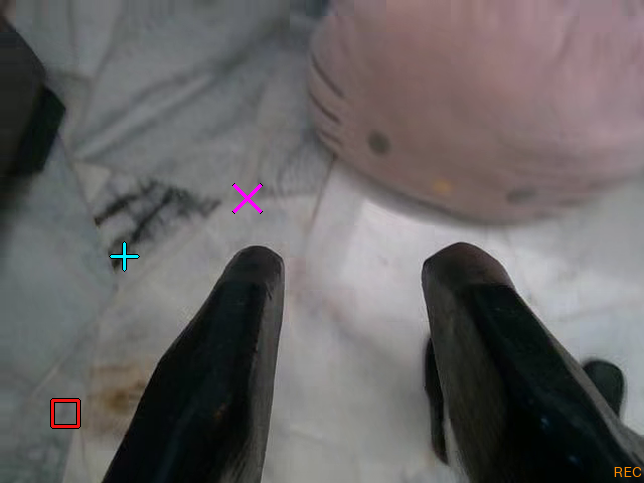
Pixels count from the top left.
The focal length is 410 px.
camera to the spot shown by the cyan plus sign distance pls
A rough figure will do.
The depth is 26 in.
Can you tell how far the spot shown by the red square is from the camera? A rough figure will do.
About 25 in.
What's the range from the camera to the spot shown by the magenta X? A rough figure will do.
26 in or so.
